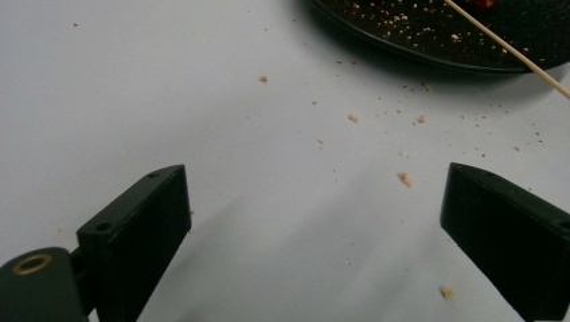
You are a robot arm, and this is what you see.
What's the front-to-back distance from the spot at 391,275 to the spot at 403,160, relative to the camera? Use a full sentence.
Relative to the spot at 391,275, the spot at 403,160 is further back by 1.2 in.
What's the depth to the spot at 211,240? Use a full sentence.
The spot at 211,240 lies at roughly 4.5 in from the camera.
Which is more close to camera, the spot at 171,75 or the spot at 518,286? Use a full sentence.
Of the spot at 518,286 and the spot at 171,75, the one nearer the lens is the spot at 518,286.
